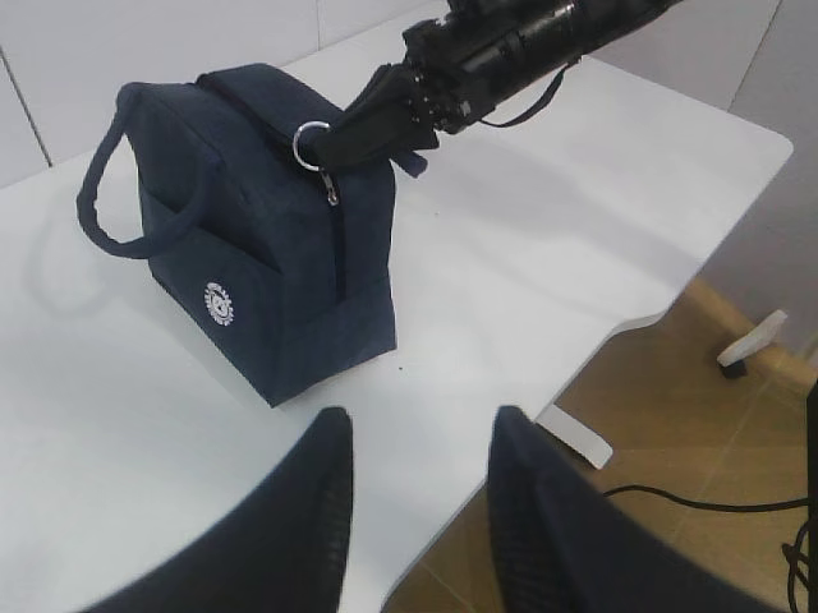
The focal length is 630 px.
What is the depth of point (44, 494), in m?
0.437
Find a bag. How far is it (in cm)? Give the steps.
Pixel: (269, 248)
Edge pixels: (121, 88), (394, 338)
Span in the image = √((394 − 121)² + (338 − 88)²) = 370 px
Real span ≈ 26.8 cm
Distance from the camera = focal length × real span / span in the image = 630 × 26.8 / 370 = 45.6 cm
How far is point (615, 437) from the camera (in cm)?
131.3
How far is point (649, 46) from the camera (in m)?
1.329
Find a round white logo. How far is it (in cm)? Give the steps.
Pixel: (217, 299)
Edge pixels: (212, 283), (226, 325)
Span in the image = √((226 − 212)² + (325 − 283)²) = 44 px
Real span ≈ 3.4 cm
Distance from the camera = focal length × real span / span in the image = 630 × 3.4 / 44 = 48.7 cm
